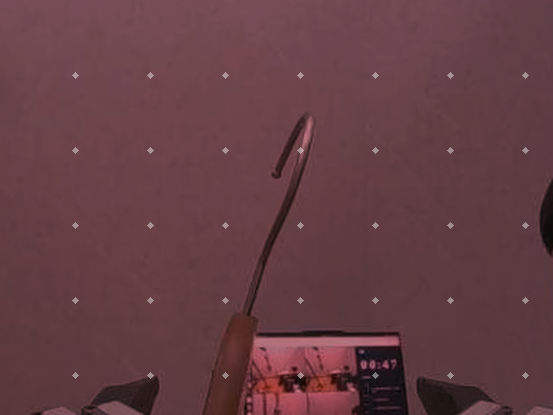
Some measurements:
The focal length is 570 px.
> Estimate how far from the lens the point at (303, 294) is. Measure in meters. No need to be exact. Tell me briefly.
Somewhere near 1.3 metres.
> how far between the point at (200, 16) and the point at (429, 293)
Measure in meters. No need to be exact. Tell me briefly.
roughly 0.9 metres
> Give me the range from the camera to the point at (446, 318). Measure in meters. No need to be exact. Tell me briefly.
Somewhere near 1.4 metres.
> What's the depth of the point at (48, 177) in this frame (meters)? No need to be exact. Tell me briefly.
Its depth is about 1.3 metres.
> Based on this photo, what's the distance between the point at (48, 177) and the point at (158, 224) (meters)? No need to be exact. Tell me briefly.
They're about 0.3 metres apart.
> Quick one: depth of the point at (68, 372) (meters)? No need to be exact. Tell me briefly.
It's roughly 1.3 metres from the lens.
